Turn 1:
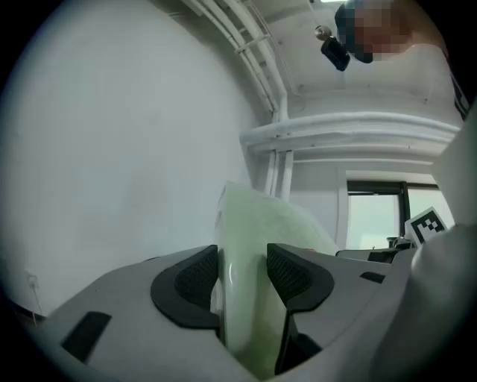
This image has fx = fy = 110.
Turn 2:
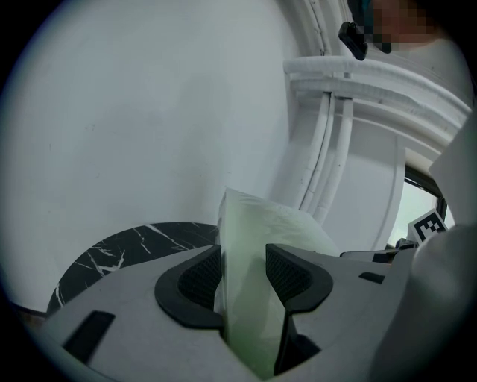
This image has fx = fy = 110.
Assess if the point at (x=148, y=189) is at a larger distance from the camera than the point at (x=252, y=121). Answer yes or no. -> No
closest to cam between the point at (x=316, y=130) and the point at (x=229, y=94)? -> The point at (x=229, y=94)
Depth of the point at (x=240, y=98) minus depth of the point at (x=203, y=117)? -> ~8.0cm
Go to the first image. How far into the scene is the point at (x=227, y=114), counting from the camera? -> ~103.0cm
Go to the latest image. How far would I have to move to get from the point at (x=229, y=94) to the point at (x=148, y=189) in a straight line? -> ~50.4cm
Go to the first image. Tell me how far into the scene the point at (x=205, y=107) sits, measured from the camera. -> ~81.4cm
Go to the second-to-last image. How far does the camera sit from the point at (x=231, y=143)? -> ~111.9cm
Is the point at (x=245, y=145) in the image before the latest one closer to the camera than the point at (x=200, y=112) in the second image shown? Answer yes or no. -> No
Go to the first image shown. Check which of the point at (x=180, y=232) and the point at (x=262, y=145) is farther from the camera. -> The point at (x=262, y=145)
